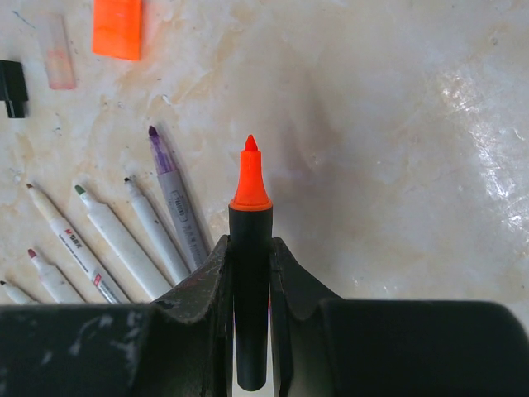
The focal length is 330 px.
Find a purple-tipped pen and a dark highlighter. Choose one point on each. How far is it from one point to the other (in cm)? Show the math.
Purple-tipped pen: pixel (173, 198), depth ≈ 17.4 cm
Dark highlighter: pixel (250, 249), depth ≈ 11.7 cm
Difference across the image ≈ 4.7 cm
Depth difference = 17.4 − 11.7 = 5.7 cm
Total distance = √(difference across the image² + depth difference²) = √(4.7² + 5.7²) = 7.4 cm
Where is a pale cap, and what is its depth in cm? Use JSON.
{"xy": [58, 50], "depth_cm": 18.5}
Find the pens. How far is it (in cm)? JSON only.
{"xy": [124, 245], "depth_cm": 19.5}
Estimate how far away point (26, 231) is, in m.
0.24
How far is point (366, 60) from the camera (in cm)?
13.4
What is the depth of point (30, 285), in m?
0.25
